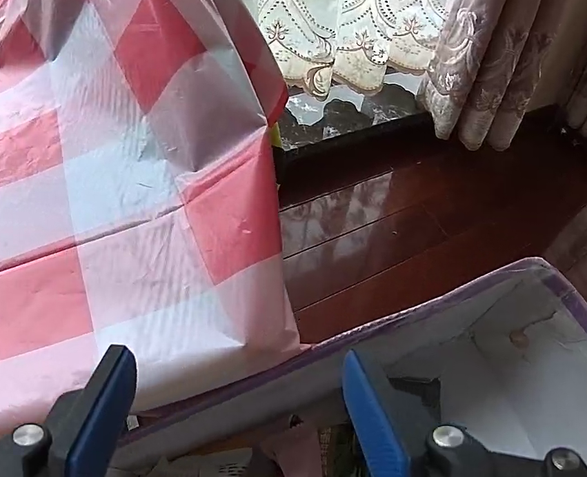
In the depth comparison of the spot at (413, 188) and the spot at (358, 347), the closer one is the spot at (358, 347).
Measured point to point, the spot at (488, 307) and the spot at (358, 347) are 5 inches apart.
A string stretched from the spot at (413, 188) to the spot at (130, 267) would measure 41 inches.
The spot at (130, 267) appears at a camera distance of 7 inches.
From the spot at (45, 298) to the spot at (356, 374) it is 6 inches.
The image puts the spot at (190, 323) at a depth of 7 inches.
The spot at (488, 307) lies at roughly 12 inches from the camera.
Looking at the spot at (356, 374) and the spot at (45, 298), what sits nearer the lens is the spot at (356, 374).
